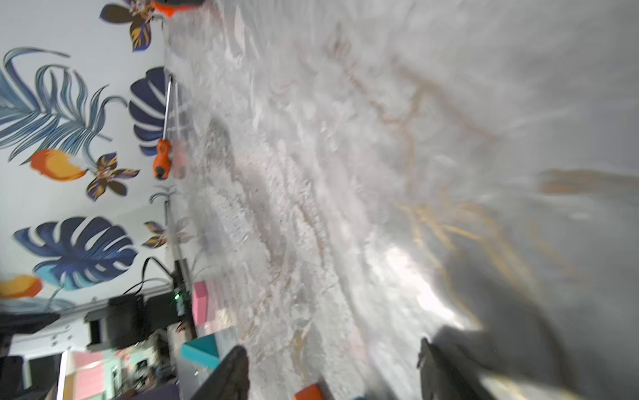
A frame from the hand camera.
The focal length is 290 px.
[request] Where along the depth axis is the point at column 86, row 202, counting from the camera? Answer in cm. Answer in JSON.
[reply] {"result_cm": 70.8}
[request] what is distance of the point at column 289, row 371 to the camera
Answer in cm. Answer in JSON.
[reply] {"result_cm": 19.1}
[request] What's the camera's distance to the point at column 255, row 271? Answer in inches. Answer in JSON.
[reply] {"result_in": 9.0}
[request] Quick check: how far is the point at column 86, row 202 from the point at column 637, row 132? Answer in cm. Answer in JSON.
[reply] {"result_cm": 89.7}
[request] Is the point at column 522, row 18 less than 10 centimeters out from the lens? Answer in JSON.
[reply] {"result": true}
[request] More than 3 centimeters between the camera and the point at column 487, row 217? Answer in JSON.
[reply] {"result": true}
